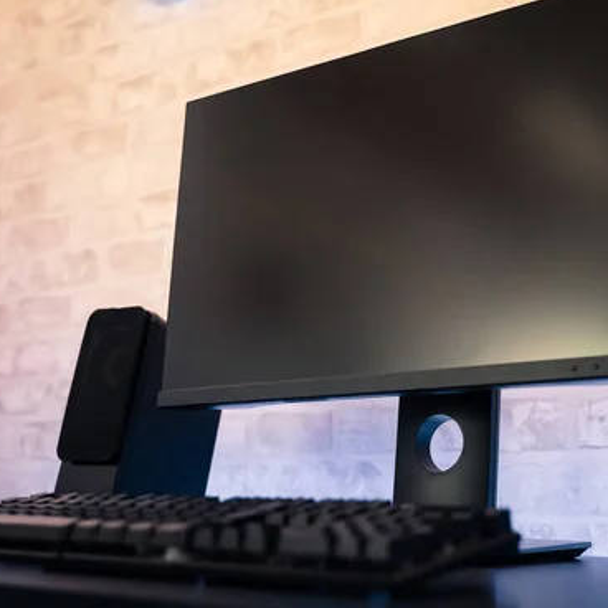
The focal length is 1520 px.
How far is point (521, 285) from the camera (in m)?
1.318
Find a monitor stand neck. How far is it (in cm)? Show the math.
Position in the image: (468, 465)
Edges: (403, 395), (546, 560)
Size in pixels = √((546 - 403)² + (560 - 395)²) = 218 px
Physical size ≈ 19.3 cm
Distance from the camera = focal length × physical size / size in pixels = 1520 × 19.3 / 218 = 134.6 cm
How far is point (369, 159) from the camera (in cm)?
145.7
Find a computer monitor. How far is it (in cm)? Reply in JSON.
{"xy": [446, 217], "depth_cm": 138.4}
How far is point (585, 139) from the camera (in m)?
1.323
